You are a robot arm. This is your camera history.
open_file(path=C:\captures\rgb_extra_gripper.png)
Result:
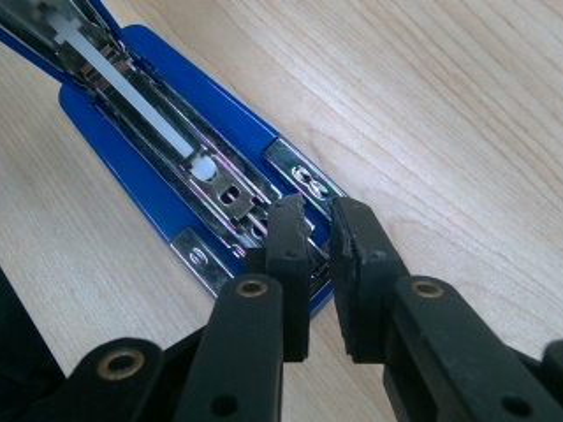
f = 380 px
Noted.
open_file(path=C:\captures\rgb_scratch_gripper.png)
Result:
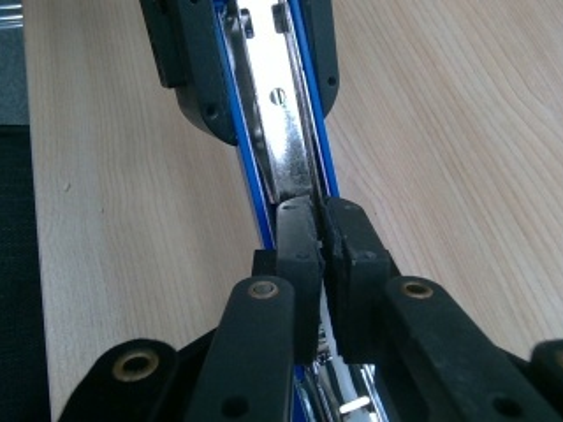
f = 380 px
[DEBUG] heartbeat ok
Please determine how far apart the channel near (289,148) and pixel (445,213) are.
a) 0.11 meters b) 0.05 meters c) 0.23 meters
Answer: a
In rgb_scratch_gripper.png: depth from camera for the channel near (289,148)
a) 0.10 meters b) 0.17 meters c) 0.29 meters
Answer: a
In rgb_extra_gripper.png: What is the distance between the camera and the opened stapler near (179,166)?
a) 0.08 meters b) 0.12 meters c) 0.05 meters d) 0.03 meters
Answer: b
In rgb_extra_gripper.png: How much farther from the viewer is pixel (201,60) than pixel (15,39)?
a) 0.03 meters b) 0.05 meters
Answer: b
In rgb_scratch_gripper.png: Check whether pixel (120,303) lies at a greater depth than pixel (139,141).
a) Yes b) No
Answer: b
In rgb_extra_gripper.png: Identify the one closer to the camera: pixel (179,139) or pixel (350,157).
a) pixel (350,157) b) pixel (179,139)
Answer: b
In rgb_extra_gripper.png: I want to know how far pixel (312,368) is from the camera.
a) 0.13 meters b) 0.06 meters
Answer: a
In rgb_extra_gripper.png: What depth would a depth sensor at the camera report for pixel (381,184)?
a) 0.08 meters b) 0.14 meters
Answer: b
